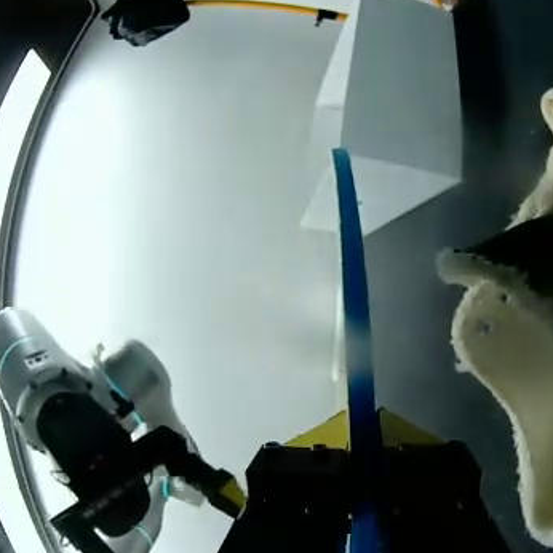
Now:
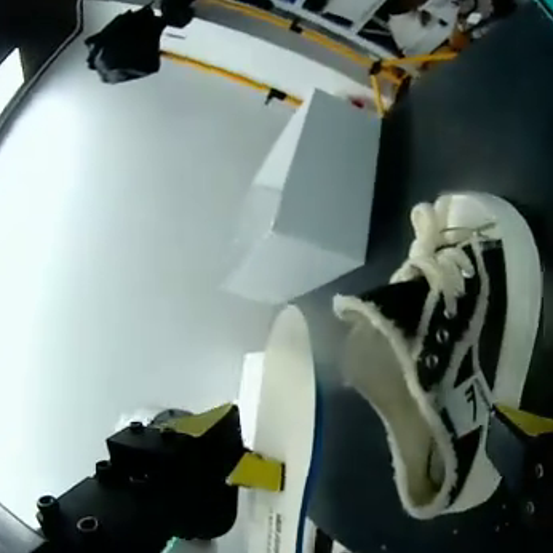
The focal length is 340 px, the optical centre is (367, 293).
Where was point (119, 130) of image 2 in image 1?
[163, 85]
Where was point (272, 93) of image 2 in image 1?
[321, 14]
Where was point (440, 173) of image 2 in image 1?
[547, 62]
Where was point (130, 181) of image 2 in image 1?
[186, 130]
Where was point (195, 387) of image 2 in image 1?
[285, 324]
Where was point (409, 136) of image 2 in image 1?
[493, 23]
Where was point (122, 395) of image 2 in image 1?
[209, 343]
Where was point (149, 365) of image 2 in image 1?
[234, 308]
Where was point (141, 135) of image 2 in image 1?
[188, 84]
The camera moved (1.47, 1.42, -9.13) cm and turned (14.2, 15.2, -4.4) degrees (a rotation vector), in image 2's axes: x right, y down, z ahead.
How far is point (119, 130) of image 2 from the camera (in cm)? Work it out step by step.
Match in image 1: (163, 85)
Lens distortion: too large to triangulate
Estimated depth ~ 127.9 cm
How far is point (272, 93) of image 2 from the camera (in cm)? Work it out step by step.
Match in image 1: (321, 14)
Lens distortion: too large to triangulate
Estimated depth ~ 127.4 cm
